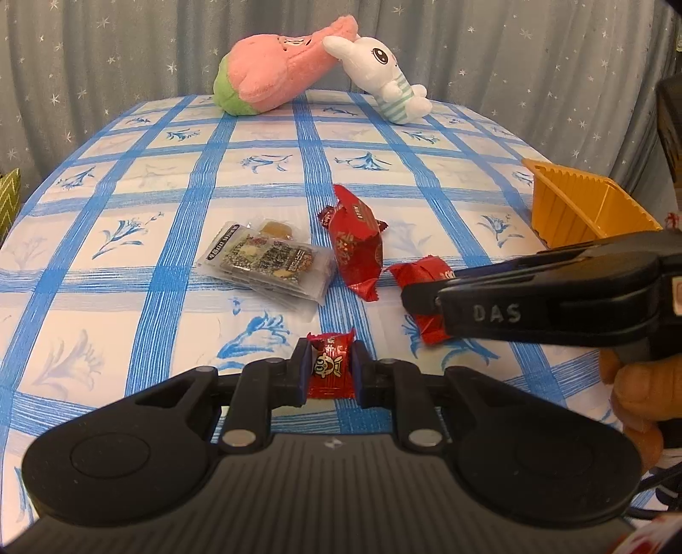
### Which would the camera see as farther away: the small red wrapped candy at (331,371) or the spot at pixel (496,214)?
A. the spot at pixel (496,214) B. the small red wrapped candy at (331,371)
A.

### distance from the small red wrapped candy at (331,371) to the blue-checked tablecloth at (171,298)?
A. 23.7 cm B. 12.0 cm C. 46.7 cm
B.

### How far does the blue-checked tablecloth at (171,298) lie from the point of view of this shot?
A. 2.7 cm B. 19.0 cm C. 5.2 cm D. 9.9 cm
B.

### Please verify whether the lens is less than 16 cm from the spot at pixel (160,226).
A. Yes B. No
B.

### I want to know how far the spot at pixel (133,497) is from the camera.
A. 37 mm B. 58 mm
A.

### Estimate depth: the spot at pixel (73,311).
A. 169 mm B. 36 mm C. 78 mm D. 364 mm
A.

